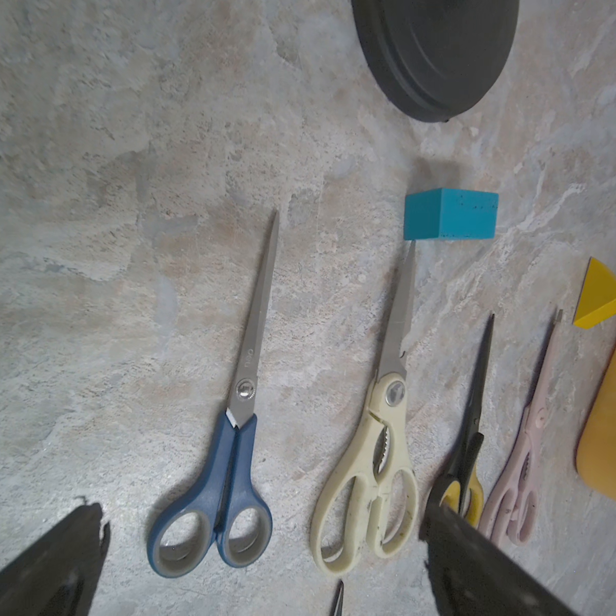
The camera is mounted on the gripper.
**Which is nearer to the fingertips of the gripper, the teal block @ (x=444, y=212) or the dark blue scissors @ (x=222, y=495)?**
The answer is the dark blue scissors.

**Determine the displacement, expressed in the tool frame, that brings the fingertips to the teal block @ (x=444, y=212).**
The gripper should go 10 cm to the right, 5 cm up and 13 cm forward.

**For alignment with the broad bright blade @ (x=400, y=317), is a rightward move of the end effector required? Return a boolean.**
true

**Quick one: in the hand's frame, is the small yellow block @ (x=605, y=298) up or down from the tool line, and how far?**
Move the gripper 3 cm down.

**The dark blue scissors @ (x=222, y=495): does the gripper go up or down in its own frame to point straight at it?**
It's down in the gripper's frame.

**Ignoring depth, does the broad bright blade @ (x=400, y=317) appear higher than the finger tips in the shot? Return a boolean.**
True.

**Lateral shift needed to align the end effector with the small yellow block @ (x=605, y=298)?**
Just about 29 cm to the right.

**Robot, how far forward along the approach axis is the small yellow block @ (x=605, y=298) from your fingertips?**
About 21 cm.

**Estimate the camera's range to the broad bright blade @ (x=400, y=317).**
Depth: 21 cm.

